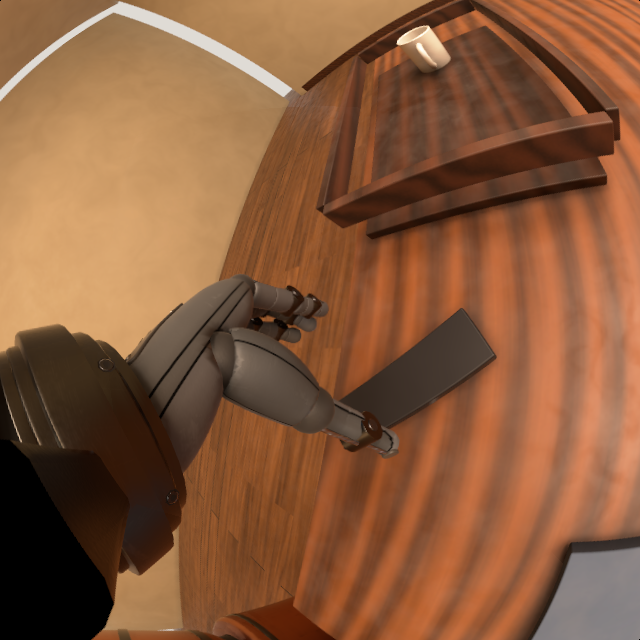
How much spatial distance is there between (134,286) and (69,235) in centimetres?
71.2

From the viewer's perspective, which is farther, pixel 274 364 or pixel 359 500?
pixel 359 500

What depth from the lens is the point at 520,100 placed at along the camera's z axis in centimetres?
19.3

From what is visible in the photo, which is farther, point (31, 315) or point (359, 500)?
point (31, 315)

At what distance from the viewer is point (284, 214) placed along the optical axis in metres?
1.655

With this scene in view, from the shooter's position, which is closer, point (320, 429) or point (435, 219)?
point (320, 429)

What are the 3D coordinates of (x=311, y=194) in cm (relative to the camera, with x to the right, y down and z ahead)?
(-5.0, -73.3, 147.4)

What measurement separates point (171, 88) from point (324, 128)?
1902 mm

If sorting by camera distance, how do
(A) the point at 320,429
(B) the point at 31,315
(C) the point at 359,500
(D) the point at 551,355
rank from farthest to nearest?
(B) the point at 31,315 > (C) the point at 359,500 > (D) the point at 551,355 > (A) the point at 320,429

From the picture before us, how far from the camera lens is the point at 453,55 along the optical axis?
292 millimetres

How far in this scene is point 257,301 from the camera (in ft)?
0.415

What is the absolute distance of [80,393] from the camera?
0.032m

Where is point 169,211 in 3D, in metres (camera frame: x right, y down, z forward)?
(-1.282, -0.924, 1.946)

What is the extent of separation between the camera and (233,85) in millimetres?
2332

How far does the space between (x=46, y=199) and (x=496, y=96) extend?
8.602 feet

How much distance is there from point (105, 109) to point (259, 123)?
178.1 centimetres

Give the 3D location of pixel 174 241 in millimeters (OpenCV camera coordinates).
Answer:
(-1214, -655, 1984)

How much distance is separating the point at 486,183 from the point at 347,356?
25.5 cm

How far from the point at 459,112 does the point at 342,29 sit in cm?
300.7

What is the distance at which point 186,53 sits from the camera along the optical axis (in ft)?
6.088

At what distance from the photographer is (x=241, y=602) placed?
889mm

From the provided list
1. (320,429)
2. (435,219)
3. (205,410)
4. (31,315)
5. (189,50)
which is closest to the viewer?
(205,410)

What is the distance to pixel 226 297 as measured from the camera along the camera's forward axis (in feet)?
0.310
